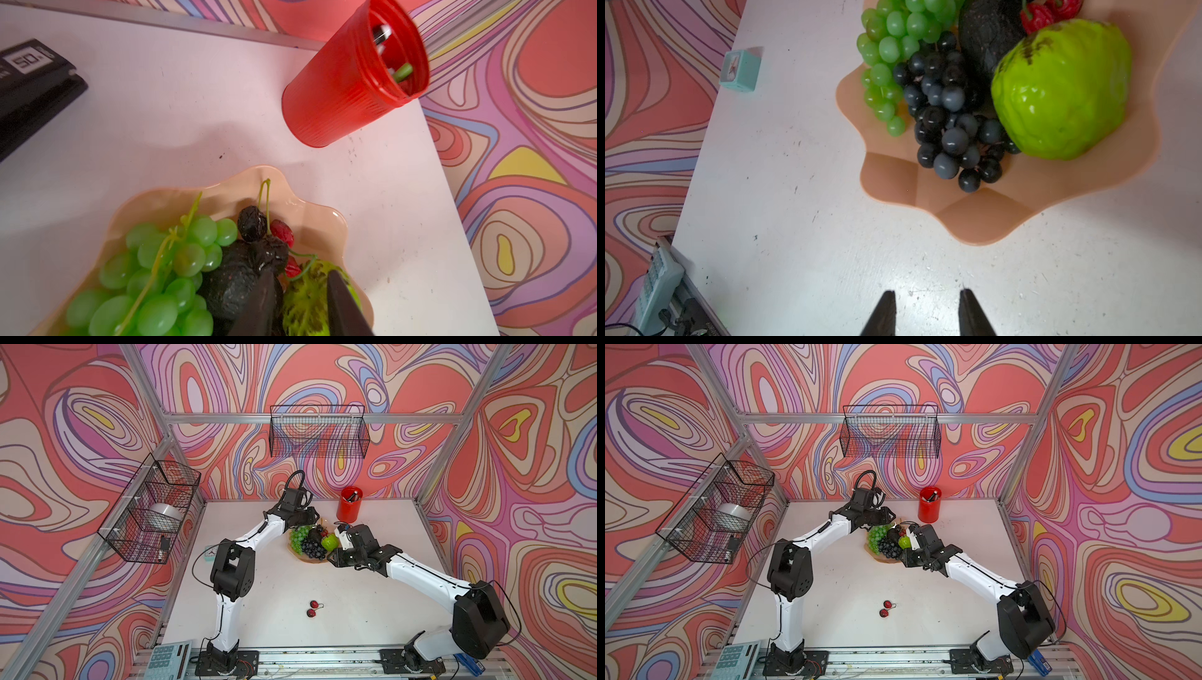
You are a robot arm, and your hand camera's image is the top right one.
- left/right shift for the fruit bowl near (x=967, y=221): Right: 1.2 inches.
- TCP delta to the dark avocado near (x=985, y=32): Right: 1.8 inches / up: 3.7 inches / forward: 5.5 inches.
- the lime-green fruit near (x=1061, y=94) lateral offset from jaws: Right: 2.7 inches.
- the fruit bowl near (x=967, y=221) depth along approach from the jaw tips: 2.7 inches.
- up/down move to align with the lime-green fruit near (x=1061, y=94) (tool frame): Up: 2.6 inches.
